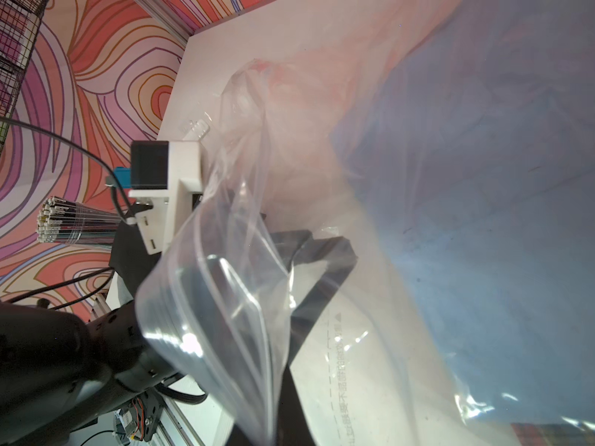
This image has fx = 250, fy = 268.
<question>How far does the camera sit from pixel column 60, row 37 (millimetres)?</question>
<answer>499</answer>
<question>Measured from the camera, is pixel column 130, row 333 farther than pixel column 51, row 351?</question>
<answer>yes</answer>
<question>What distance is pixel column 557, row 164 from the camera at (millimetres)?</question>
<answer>229</answer>
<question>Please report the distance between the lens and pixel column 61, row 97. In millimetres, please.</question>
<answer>518</answer>
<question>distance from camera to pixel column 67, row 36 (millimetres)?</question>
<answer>507</answer>
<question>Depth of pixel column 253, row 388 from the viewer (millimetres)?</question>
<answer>73</answer>
